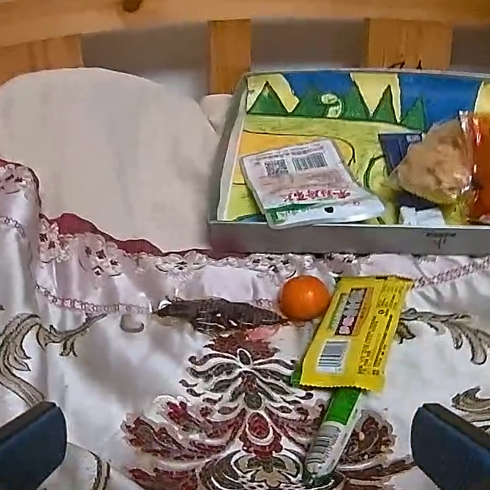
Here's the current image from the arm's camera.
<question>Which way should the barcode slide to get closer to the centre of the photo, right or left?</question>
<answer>Left</answer>
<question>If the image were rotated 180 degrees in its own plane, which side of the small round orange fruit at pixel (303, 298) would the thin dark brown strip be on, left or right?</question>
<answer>Right</answer>
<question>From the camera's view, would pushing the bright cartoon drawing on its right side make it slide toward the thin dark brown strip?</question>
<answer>Yes</answer>
